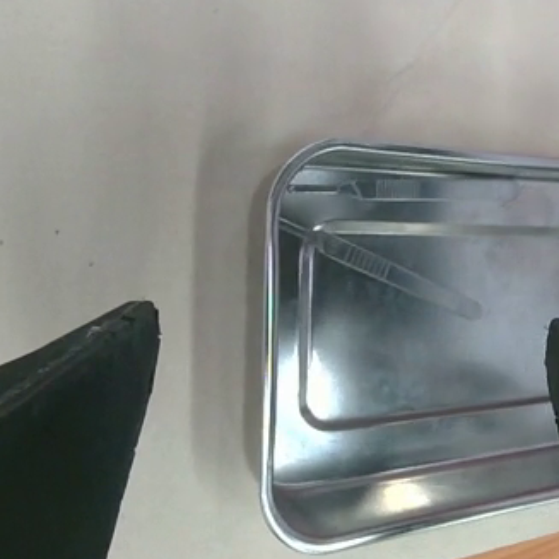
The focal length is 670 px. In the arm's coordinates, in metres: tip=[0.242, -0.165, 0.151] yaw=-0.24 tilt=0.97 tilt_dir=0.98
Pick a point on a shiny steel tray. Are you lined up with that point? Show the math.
Shiny steel tray: pixel (423, 265)
Spot straight below the gripper: (200, 291)
Error right in the image: about 0.106 m
Error up in the image: about 0.012 m
Image right, in the arm's axes = (cos(yaw), sin(yaw)) = (cos(-0.24), sin(-0.24)) = (0.971, -0.238)
Image up, in the arm's axes = (-sin(yaw), cos(yaw)) = (0.238, 0.971)
Move = error right * image right + error up * image up = 0.106 * (0.971, -0.238) + 0.012 * (0.238, 0.971) = (0.106, -0.014) m
Target = tip + move = (0.242, -0.165) + (0.106, -0.014) = (0.348, -0.179) m
Distance to move = sqrt(0.106^2 + (-0.014)^2) = 0.107 m
Lined up (within 0.02 m)? 0.107 >= 0.02, so no
